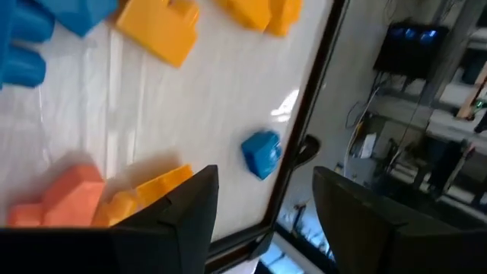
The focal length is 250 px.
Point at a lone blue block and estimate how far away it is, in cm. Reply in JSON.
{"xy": [260, 154], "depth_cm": 36.8}
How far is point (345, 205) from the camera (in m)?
0.08
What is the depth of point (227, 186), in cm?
39.4
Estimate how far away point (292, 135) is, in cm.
45.7
